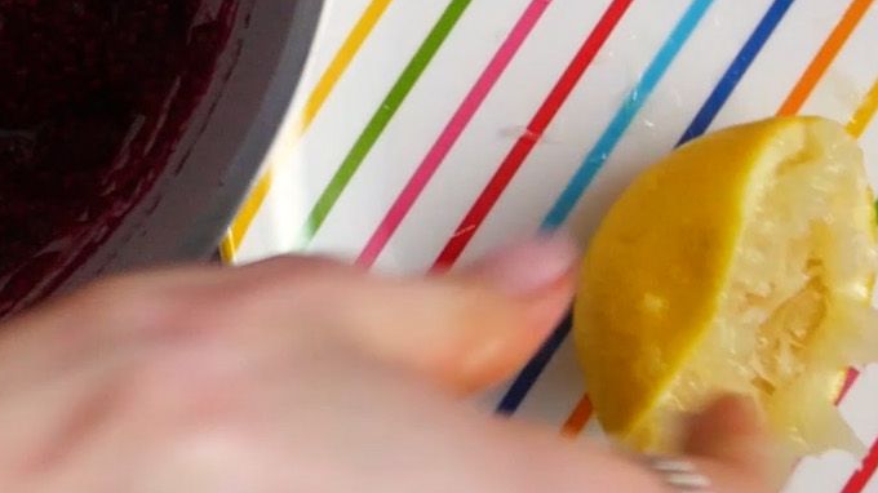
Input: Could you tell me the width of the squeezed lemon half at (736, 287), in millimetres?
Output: about 61 mm
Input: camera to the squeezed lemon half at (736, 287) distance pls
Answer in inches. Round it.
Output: about 17 in
